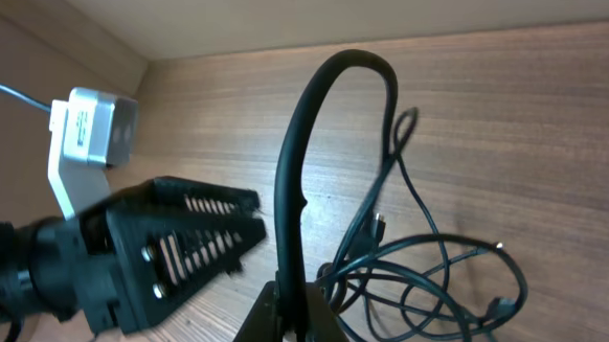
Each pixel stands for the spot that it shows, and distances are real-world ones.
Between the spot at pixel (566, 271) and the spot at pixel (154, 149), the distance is 31.0 inches.
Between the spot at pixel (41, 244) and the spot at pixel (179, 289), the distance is 3.5 inches.
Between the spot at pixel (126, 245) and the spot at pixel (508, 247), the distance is 15.4 inches.
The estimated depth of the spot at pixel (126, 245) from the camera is 6.5 inches.
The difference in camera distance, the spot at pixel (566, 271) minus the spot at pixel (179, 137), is -16.2 inches.
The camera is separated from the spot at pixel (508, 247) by 15.2 inches.
